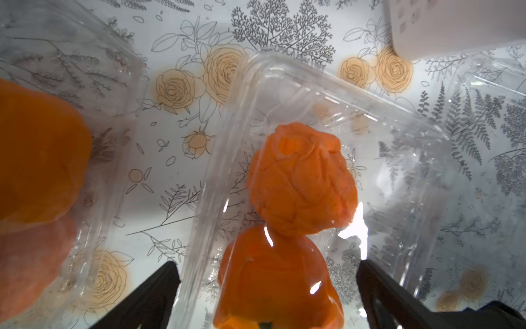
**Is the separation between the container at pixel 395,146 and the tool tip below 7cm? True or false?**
False.

